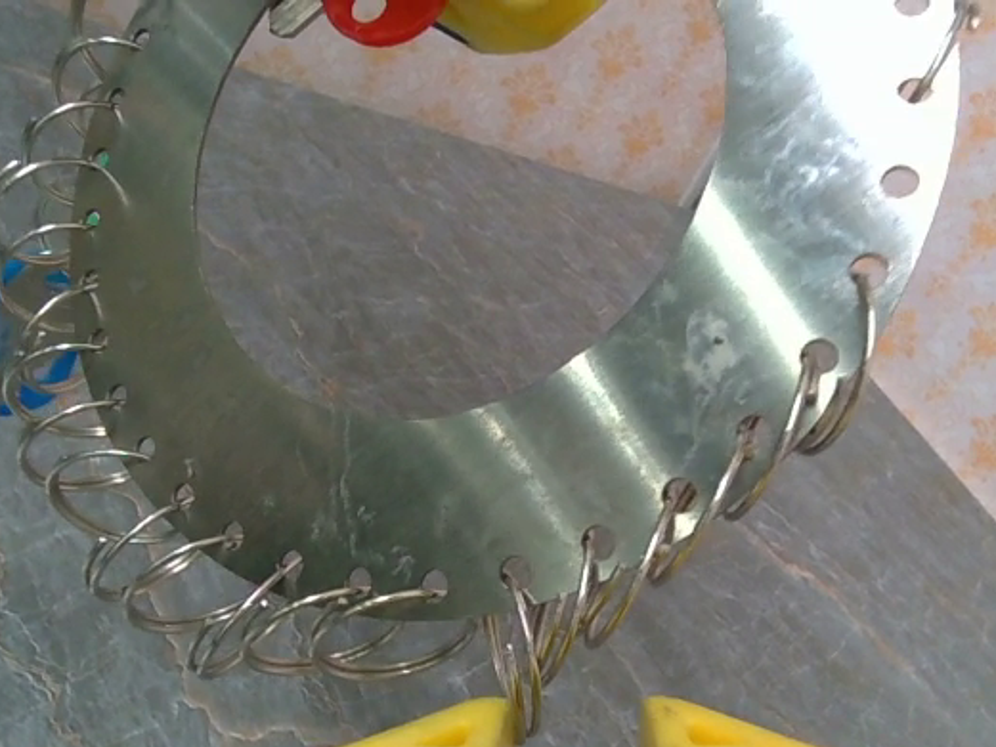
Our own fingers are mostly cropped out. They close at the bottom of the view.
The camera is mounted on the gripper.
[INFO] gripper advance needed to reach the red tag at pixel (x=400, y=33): 7.9 centimeters
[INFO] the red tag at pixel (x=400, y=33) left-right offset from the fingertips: Left by 3.1 centimeters
